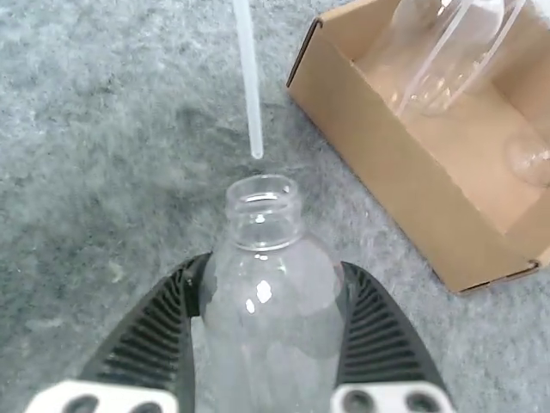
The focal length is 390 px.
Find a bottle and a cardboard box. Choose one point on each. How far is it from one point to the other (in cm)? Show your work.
Bottle: pixel (273, 296), depth ≈ 11.3 cm
Cardboard box: pixel (438, 172), depth ≈ 18.2 cm
Offset in the image plane ≈ 8.7 cm
Depth offset = 18.2 - 11.3 = 6.9 cm
Straight-line distance = √(offset in the image plane² + depth offset²) = √(8.7² + 6.9²) = 11.1 cm
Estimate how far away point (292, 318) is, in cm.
11.3
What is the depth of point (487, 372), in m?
0.20
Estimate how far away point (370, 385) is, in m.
0.08
